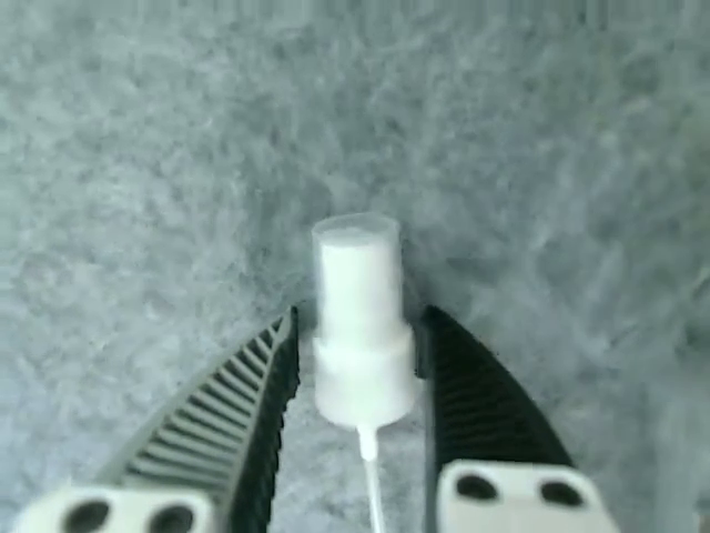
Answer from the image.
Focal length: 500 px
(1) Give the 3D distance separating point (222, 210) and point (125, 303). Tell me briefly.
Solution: I get 1.5 in.
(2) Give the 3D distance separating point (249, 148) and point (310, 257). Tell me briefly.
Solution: I get 1.2 in.
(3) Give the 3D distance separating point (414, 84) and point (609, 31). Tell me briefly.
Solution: I get 1.6 in.
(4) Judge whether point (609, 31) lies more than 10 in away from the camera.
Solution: No
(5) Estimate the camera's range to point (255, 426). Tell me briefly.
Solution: It's roughly 3.6 in from the lens.
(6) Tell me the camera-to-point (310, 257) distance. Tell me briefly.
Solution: Approximately 4.9 in.
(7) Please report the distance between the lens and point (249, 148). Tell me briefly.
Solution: 4.5 in from the camera.
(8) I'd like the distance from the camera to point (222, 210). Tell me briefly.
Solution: I'd estimate 4.7 in.
